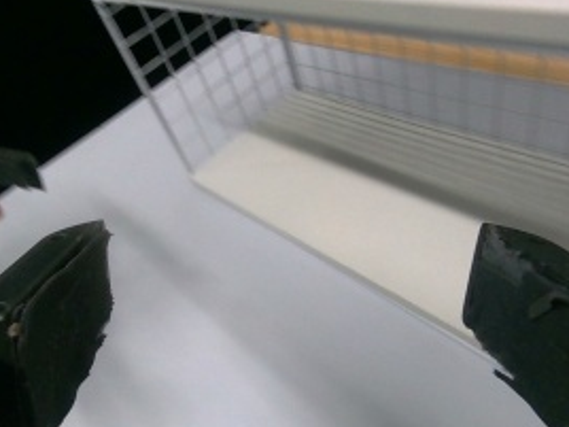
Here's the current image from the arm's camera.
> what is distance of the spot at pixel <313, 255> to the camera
about 35.2 centimeters
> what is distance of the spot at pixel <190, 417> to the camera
about 28.5 centimeters
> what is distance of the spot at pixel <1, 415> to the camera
about 6.3 centimeters
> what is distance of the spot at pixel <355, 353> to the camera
about 28.9 centimeters
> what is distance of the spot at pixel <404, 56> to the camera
about 50.2 centimeters
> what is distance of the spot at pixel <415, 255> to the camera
about 31.1 centimeters
